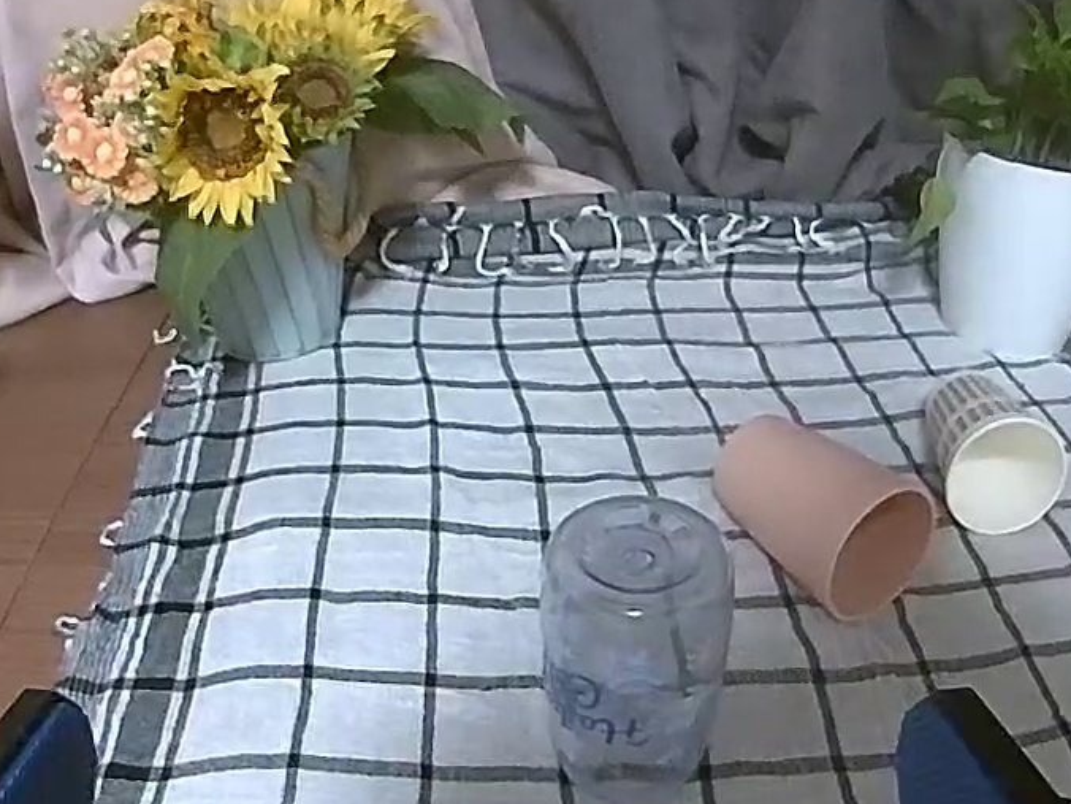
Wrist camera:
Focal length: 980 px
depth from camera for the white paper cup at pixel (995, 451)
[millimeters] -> Around 488 mm
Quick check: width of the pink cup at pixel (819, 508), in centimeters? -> Around 6.7 cm
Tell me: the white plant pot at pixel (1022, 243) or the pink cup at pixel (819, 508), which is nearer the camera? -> The pink cup
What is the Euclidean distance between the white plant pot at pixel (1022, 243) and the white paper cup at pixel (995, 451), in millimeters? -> Around 199 mm
